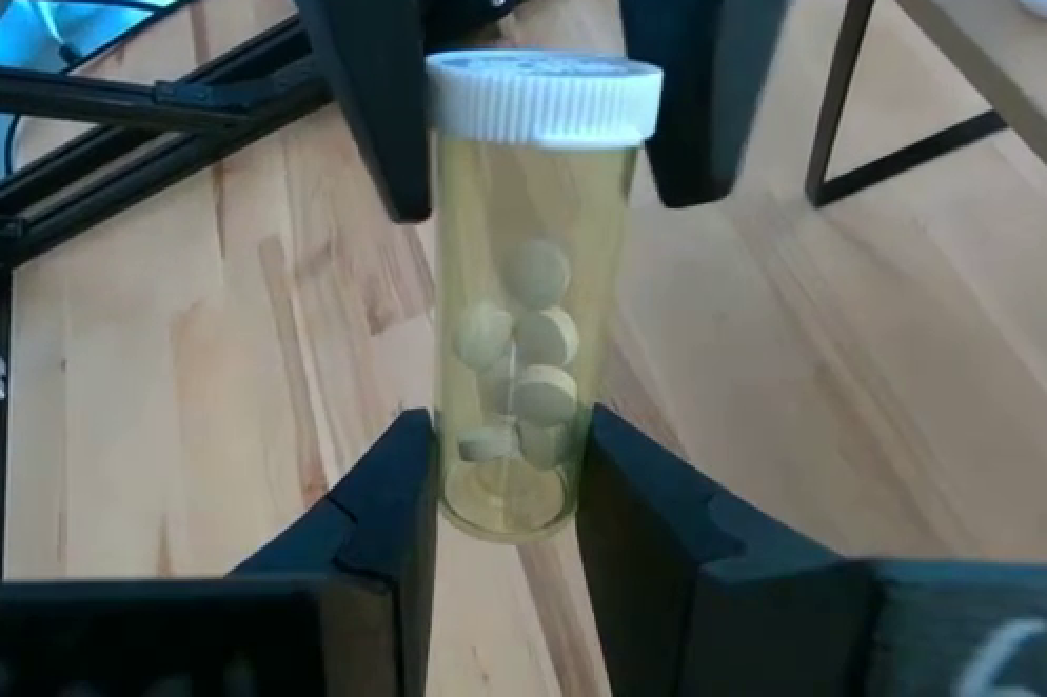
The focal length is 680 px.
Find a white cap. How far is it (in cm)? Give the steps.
Position in the image: (563, 100)
Endpoints: (431, 93), (658, 105)
Size in the image = √((658 - 431)² + (105 - 93)²) = 227 px
True size ≈ 2.5 cm
Distance = focal length · true size / size in the image = 680 · 2.5 / 227 = 7.5 cm
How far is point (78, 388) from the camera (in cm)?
45.1
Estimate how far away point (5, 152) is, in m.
0.58
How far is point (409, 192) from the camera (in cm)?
8.2
